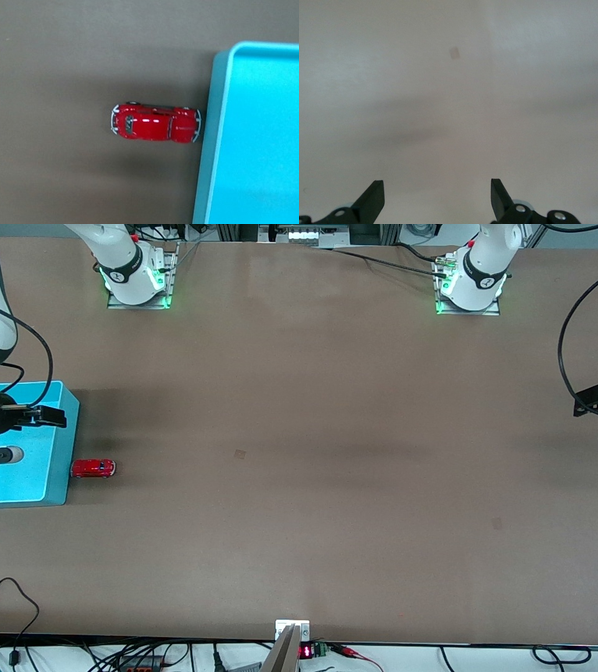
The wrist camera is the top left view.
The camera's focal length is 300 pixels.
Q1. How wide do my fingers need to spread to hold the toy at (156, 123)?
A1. 4.6 centimetres

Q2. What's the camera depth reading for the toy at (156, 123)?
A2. 37.1 centimetres

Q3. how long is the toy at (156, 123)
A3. 11.8 centimetres

